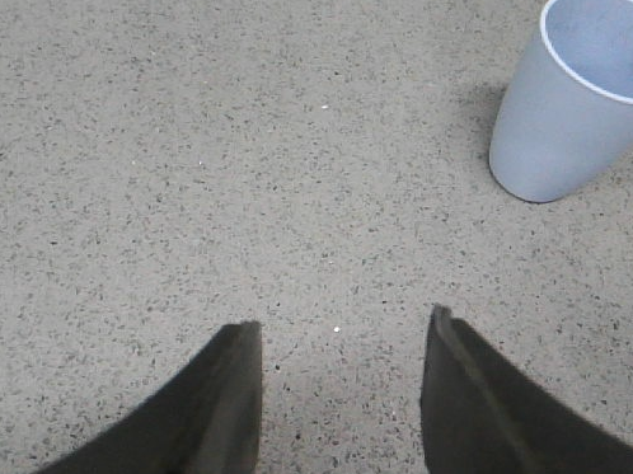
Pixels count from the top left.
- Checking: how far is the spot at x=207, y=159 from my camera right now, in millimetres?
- 359 millimetres
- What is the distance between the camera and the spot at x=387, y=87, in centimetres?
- 40.5 centimetres
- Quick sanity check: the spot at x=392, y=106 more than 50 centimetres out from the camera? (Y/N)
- N
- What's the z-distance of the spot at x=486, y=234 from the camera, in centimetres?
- 35.6 centimetres
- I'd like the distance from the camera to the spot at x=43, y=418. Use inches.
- 11.1 inches
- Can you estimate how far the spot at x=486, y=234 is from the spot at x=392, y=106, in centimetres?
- 10.5 centimetres
